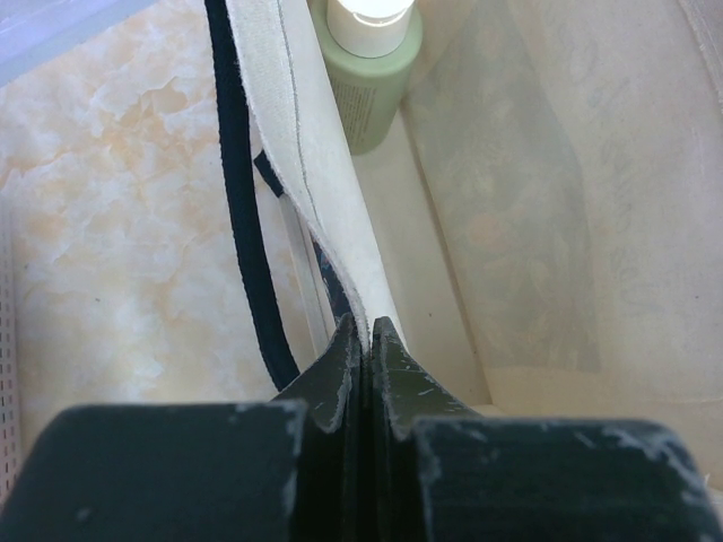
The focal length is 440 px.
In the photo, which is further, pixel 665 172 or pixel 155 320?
pixel 155 320

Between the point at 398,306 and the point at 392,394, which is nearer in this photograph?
the point at 392,394

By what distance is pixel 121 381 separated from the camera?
0.329 m

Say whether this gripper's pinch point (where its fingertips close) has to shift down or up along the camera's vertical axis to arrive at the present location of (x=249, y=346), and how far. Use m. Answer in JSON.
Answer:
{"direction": "down", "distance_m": 0.039}

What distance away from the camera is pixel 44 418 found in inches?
12.56

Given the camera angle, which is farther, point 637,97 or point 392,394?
point 637,97

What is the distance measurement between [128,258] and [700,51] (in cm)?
37.0

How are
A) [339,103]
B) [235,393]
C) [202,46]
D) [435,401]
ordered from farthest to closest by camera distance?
[202,46], [235,393], [339,103], [435,401]

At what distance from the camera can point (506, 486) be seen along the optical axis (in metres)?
0.032

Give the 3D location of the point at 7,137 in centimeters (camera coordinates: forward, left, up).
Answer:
(34.4, 28.4, 10.6)

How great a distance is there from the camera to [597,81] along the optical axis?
21.6cm

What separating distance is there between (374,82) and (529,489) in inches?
10.37

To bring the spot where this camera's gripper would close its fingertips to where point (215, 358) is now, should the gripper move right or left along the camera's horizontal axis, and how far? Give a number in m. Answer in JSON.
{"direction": "left", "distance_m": 0.118}

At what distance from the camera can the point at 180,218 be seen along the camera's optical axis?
0.350 m

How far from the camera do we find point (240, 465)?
0.033m

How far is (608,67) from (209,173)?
0.939 ft

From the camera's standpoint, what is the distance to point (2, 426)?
28.2cm

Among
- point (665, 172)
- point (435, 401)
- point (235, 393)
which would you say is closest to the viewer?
point (435, 401)

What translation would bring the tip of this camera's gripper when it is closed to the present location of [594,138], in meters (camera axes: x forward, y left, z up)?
(0.076, -0.116, 0.088)

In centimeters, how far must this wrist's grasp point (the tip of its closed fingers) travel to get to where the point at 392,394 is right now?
6.2

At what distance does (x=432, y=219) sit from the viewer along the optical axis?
37.5cm

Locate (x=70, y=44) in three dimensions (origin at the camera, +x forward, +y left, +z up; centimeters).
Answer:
(36.0, 24.5, 18.7)

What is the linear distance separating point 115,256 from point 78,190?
62mm

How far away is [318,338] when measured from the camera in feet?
1.147

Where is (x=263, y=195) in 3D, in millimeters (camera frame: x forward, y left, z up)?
(360, 85, 62)

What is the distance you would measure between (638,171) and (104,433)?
0.240 m

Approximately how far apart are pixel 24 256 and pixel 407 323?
30.0 cm
